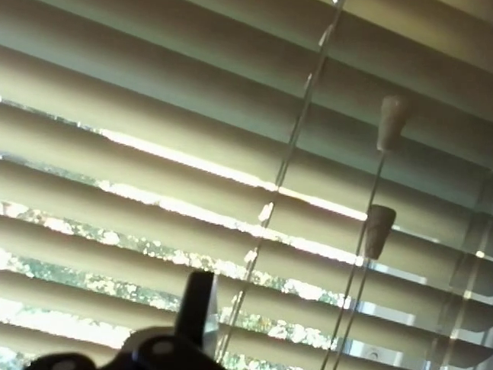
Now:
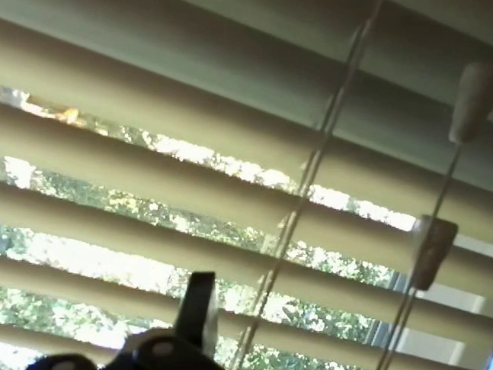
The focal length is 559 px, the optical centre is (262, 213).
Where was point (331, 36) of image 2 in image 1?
[290, 80]
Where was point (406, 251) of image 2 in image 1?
[355, 236]
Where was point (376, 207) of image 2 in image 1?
[328, 202]
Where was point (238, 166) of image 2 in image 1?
[230, 172]
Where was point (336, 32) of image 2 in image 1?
[294, 77]
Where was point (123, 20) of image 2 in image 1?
[149, 71]
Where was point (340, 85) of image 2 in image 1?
[300, 114]
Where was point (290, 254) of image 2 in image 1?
[269, 238]
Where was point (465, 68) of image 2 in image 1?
[384, 98]
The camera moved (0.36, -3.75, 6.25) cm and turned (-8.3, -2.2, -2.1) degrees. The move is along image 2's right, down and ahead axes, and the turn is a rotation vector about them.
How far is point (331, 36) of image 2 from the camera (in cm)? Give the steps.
In image 1: (290, 80)
Lens distortion: small
With the camera's turn undone = (290, 80) rotated by (8.3, 2.2, 2.1) degrees = (320, -8)
Disparity in y = -8 − 36 = -44 px
Pixels from centre = -8 − 213 = -221 px
Depth = (focal length × move down − pixels from centre × move ahead) / disparity = (559 × (-3.75) − (-221) × 6.25) / (-44) = (-2096.25 − (-1381.25)) / (-44) = -715 / (-44) = 16.2 cm
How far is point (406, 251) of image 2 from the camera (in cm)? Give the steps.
In image 1: (355, 236)
Lens distortion: small
With the camera's turn undone = (355, 236) rotated by (8.3, 2.2, 2.1) degrees = (378, 159)
Disparity in y = 159 − 251 = -92 px
Pixels from centre = 159 − 213 = -54 px
Depth = (focal length × move down − pixels from centre × move ahead) / disparity = (559 × (-3.75) − (-54) × 6.25) / (-92) = (-2096.25 − (-337.5)) / (-92) = -1758.75 / (-92) = 19.1 cm
